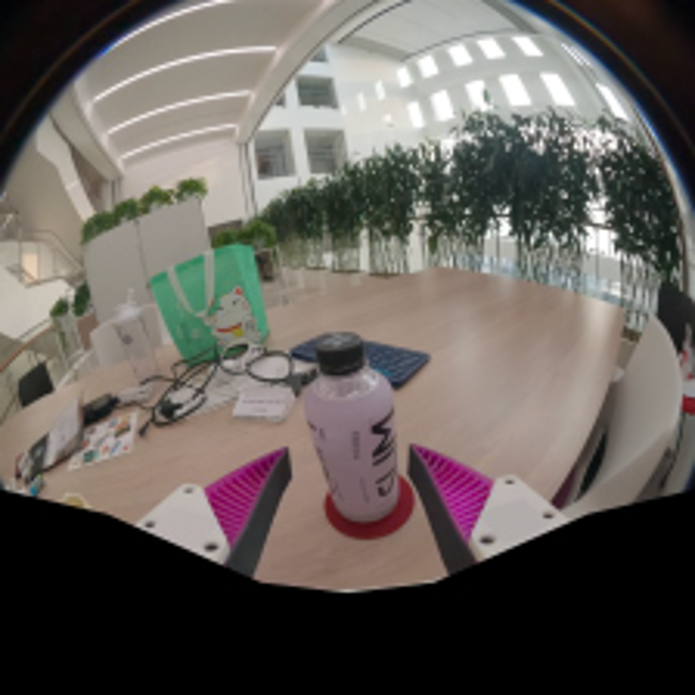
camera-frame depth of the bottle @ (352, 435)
roughly 166 mm
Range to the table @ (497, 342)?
roughly 507 mm
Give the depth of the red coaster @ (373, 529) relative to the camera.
roughly 204 mm
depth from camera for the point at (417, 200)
roughly 2432 mm
